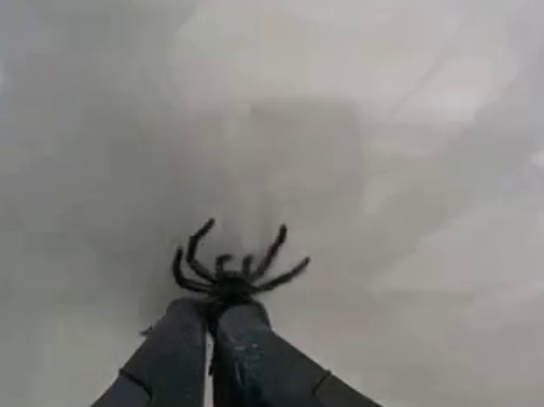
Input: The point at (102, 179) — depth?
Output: approx. 9.3 centimeters
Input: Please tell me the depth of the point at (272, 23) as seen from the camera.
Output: approx. 9.6 centimeters
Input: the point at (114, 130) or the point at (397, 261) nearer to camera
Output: the point at (114, 130)
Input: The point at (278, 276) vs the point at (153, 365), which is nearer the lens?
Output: the point at (153, 365)
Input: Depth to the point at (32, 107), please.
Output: approx. 8.6 centimeters
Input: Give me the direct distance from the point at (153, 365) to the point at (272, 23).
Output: approx. 5.8 centimeters
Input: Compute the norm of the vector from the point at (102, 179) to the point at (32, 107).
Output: approx. 1.6 centimeters
